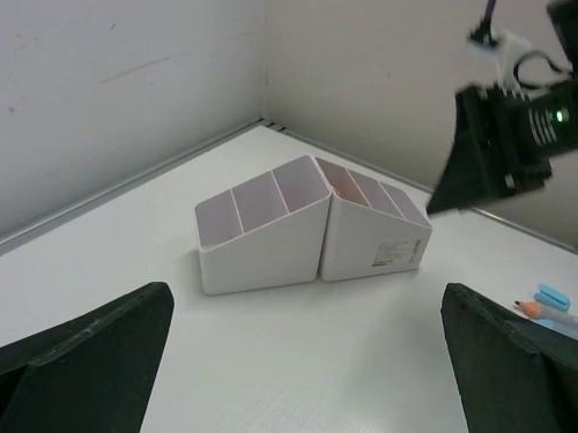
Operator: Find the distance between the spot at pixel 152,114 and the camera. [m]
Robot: 0.770 metres
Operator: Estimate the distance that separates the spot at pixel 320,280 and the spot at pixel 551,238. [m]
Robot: 0.426 metres
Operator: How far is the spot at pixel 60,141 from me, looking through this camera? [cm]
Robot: 65.9 centimetres
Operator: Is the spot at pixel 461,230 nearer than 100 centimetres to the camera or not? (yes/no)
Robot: yes
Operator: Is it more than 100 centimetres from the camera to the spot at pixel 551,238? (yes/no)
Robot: no
